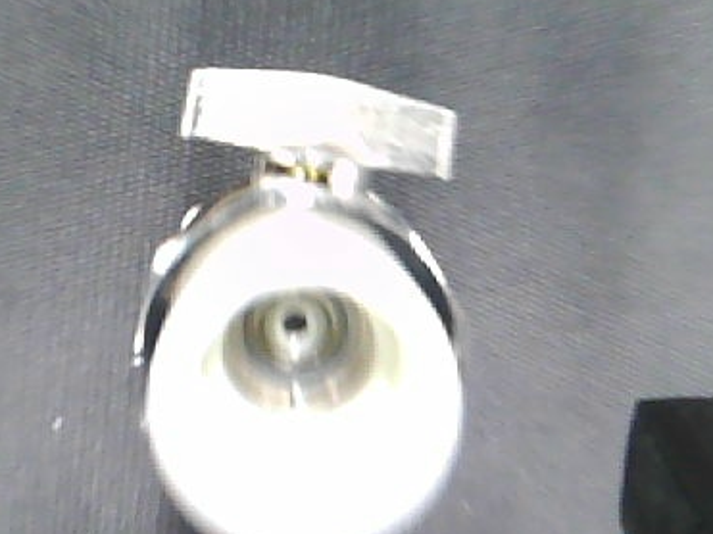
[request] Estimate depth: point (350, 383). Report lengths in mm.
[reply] 178
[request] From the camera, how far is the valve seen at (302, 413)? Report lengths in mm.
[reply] 174
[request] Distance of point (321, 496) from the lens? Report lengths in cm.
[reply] 16.4
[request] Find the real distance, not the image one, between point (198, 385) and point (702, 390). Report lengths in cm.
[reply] 12.9
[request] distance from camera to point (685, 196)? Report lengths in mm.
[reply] 223
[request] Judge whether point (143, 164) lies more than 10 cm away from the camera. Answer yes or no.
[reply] yes
